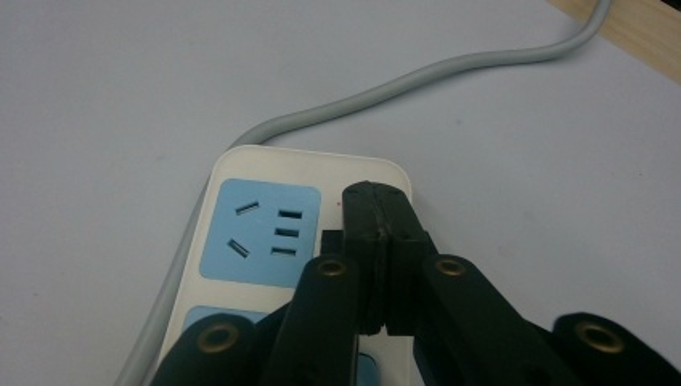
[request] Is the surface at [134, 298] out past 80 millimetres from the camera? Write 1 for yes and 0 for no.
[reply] 1
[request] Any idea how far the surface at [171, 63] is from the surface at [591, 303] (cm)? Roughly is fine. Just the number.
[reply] 21
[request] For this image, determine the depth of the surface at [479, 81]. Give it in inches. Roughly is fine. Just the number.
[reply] 7
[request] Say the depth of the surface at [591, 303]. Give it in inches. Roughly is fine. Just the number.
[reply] 5
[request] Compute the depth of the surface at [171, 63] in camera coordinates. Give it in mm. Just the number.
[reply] 175
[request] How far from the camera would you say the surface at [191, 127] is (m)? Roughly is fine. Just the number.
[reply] 0.16
